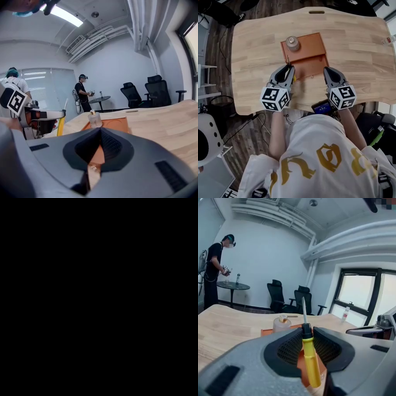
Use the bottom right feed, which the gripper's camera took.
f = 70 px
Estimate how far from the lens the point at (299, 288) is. 163 centimetres
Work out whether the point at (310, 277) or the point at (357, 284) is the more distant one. the point at (310, 277)
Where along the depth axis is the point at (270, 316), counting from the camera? 53 centimetres
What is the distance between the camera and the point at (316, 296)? 181 centimetres
